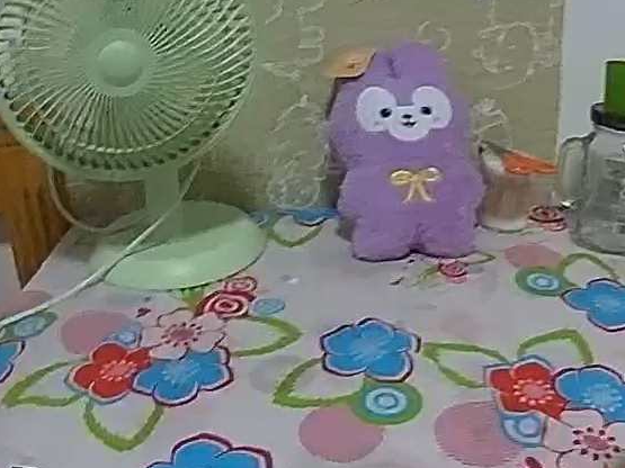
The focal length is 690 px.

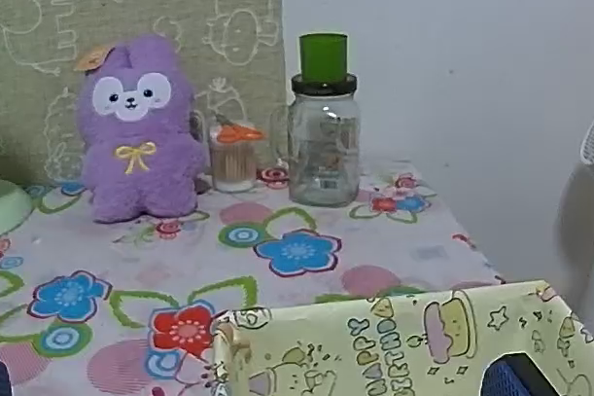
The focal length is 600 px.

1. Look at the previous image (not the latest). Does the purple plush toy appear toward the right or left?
Right
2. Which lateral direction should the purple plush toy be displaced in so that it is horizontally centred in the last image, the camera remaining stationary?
Right
